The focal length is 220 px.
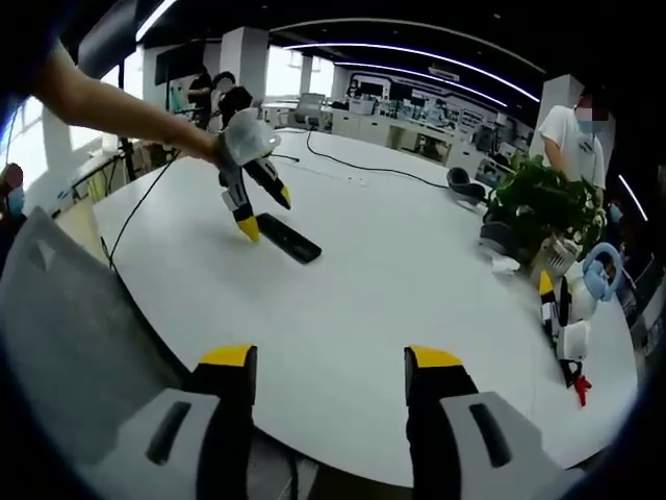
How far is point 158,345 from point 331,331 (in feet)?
0.747

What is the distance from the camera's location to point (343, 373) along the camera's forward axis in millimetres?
214

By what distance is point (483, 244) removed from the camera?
1.426ft

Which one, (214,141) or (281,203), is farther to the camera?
(281,203)

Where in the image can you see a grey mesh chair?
(62, 333)

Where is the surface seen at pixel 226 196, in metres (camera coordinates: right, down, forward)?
(-0.160, -0.082, 0.301)

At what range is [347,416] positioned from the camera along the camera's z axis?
17.6 centimetres

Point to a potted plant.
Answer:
[536,214]

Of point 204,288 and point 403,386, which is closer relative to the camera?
point 403,386

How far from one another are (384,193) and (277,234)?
13.26 inches

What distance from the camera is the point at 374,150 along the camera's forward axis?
93.9cm

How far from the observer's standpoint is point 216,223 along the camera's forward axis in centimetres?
39.3

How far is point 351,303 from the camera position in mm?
289

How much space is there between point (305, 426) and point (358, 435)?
0.054 metres

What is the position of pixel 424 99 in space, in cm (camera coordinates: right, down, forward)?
(240.5, -392.0, 434.8)

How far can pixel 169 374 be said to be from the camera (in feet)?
0.564

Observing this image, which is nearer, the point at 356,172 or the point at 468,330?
the point at 468,330

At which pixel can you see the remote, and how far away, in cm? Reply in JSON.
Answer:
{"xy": [289, 240], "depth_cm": 35.8}

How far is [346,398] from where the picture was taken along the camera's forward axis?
0.192 m

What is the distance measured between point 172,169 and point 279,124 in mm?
2814
